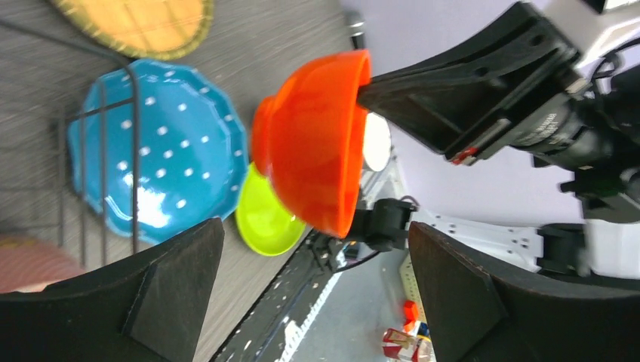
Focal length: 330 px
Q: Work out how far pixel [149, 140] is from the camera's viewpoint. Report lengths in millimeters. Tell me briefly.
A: 342 mm, roughly.
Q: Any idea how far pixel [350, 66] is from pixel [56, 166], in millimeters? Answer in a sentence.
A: I'd say 276 mm.
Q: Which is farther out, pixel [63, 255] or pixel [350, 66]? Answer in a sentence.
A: The farther one is pixel [63, 255].
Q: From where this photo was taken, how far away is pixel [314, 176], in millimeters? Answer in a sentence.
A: I'd say 170 mm.
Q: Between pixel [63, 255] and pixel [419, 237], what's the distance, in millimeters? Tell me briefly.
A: Straight line: 241 mm.
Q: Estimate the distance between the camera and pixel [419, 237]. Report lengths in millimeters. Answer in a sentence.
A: It's about 129 mm away.
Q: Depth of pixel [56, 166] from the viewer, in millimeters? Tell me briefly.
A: Roughly 284 mm from the viewpoint.
